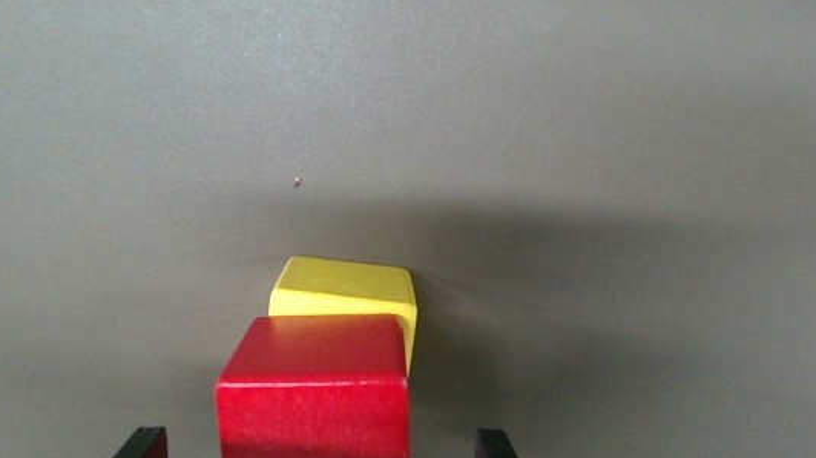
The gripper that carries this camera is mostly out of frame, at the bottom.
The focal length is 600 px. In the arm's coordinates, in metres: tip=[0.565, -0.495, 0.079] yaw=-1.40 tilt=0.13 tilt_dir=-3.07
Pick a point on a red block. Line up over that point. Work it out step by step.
Red block: pixel (315, 432)
Spot straight below the gripper: (321, 448)
Gap right in the image ≈ -0.001 m
Gap up in the image ≈ 0.012 m
Image right, in the arm's axes = (cos(yaw), sin(yaw)) = (cos(-1.40), sin(-1.40)) = (0.170, -0.985)
Image up, in the arm's axes = (-sin(yaw), cos(yaw)) = (0.985, 0.170)
Move = gap right × image right + gap up × image up = -0.001 × (0.170, -0.985) + 0.012 × (0.985, 0.170) = (0.012, 0.003) m
New position = tip + move = (0.565, -0.495) + (0.012, 0.003) = (0.577, -0.492) m
Length of the move = √(0.012² + 0.003²) = 0.012 m
Lined up before moving (within 0.02 m)? 0.012 < 0.02, so yes
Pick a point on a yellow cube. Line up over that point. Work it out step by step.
Yellow cube: pixel (347, 294)
Spot straight below the gripper: (321, 448)
Gap right in the image ≈ 0.006 m
Gap up in the image ≈ 0.028 m
Image right, in the arm's axes = (cos(yaw), sin(yaw)) = (cos(-1.40), sin(-1.40)) = (0.170, -0.985)
Image up, in the arm's axes = (-sin(yaw), cos(yaw)) = (0.985, 0.170)
Move = gap right × image right + gap up × image up = 0.006 × (0.170, -0.985) + 0.028 × (0.985, 0.170) = (0.029, -0.001) m
New position = tip + move = (0.565, -0.495) + (0.029, -0.001) = (0.594, -0.496) m
Length of the move = √(0.029² + (-0.001)²) = 0.029 m
Lined up before moving (within 0.02 m)? 0.029 ≥ 0.02, so no
